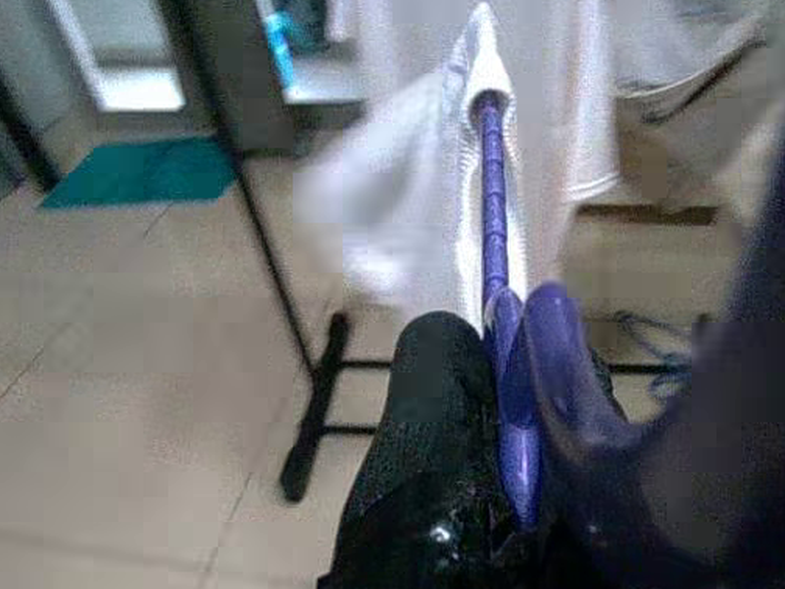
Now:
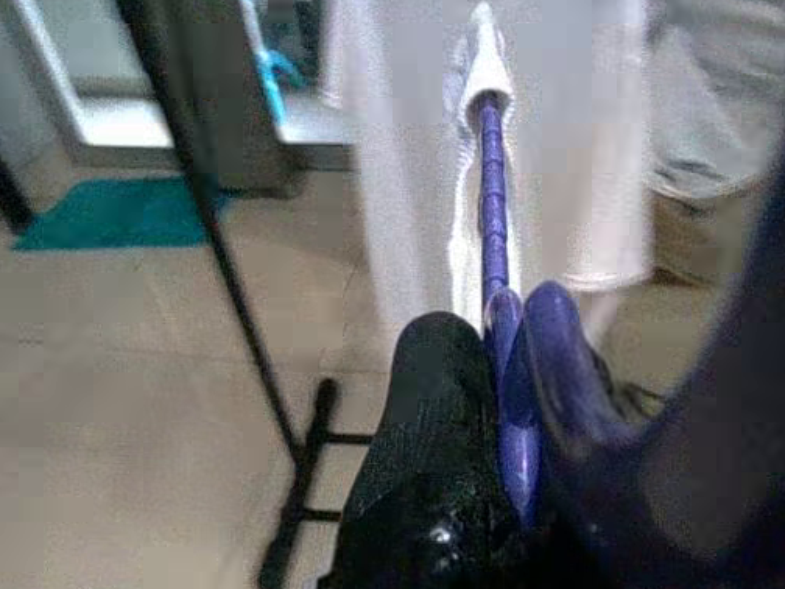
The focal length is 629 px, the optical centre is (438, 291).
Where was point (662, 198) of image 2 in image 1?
[621, 104]
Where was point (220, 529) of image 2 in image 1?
[242, 445]
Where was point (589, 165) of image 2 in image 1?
[552, 70]
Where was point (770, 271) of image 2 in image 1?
on the gripper
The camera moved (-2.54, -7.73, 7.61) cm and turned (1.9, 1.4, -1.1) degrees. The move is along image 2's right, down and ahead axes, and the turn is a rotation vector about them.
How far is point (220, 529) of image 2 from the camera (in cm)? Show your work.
Same point in image 1: (242, 445)
Lens distortion: small
Corrected for the turn = (242, 445) rotated by (-1.9, -1.4, 1.1) degrees = (220, 465)
Disparity in y = 465 - 529 = -64 px
Pixels from centre = 465 - 291 = 174 px
Depth = (focal length * move down - pixels from centre * move ahead) / disparity = (629 * (-7.73) - 174 * 7.61) / (-64) = (-4862.17 - 1324.14) / (-64) = -6186.31 / (-64) = 96.7 cm
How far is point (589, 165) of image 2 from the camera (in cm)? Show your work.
Same point in image 1: (552, 70)
Lens distortion: small
Corrected for the turn = (552, 70) rotated by (-1.9, -1.4, 1.1) degrees = (539, 96)
Disparity in y = 96 - 165 = -69 px
Pixels from centre = 96 - 291 = -195 px
Depth = (focal length * move down - pixels from centre * move ahead) / disparity = (629 * (-7.73) - (-195) * 7.61) / (-69) = (-4862.17 - (-1483.95)) / (-69) = -3378.22 / (-69) = 49.0 cm
